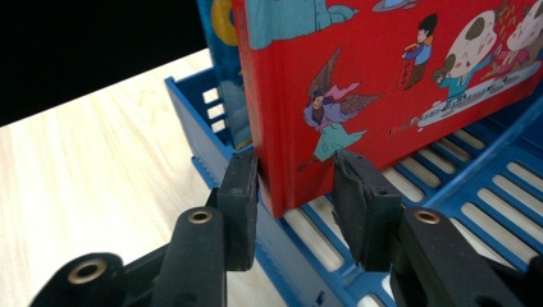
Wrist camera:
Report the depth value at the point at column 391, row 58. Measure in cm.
Estimated at 9.4 centimeters.
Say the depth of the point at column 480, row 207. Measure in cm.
That's 22.6 centimeters.
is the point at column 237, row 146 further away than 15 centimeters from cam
Yes.
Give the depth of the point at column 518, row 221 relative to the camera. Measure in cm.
The point at column 518, row 221 sits about 22.0 centimeters away.
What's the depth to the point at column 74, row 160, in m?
About 0.271 meters from the camera.
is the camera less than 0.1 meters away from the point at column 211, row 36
No.
